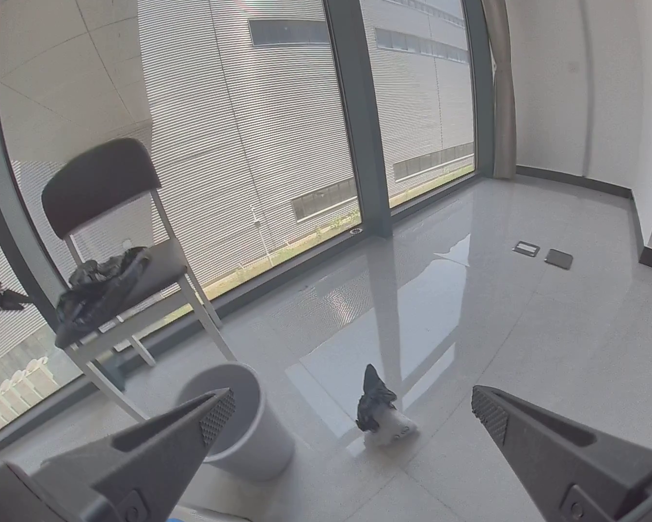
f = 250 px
depth of pixel [222, 230]
Answer in centimetres. Leave out the unit.
104.4
depth of pixel [255, 117]
Answer in centimetres. Leave out the unit.
96.0
depth of pixel [232, 254]
Answer in centimetres. Leave out the unit.
110.5
depth of pixel [568, 187]
Answer in centimetres. Leave out the unit.
152.1
depth of pixel [306, 186]
Answer in centimetres. Leave out the unit.
119.9
depth of pixel [432, 81]
Answer in centimetres. Leave out the unit.
143.5
